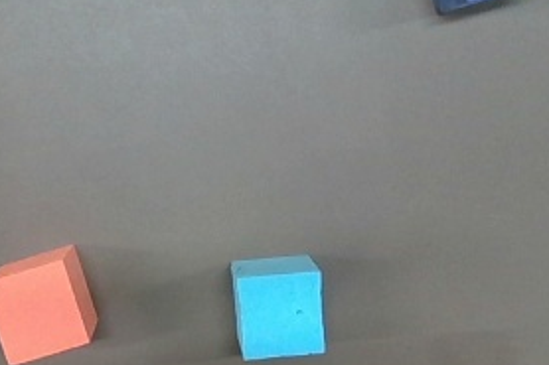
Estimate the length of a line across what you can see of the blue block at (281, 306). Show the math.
Physical span ≈ 5.9 cm
Edge pixels: (235, 311), (321, 303)
Apparent span = √((321 − 235)² + (311 − 303)²) = 86 px
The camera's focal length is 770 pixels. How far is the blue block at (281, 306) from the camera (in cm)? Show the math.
Distance from the camera = focal length × physical span ÷ apparent span = 770 × 5.9 ÷ 86 = 52.8 cm
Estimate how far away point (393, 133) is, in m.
0.567
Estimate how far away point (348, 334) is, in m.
0.594
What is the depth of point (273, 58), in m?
0.557
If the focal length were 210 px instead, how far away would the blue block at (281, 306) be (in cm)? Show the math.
Distance from the camera = focal length × physical span ÷ apparent span = 210 × 5.9 ÷ 86 = 14.4 cm
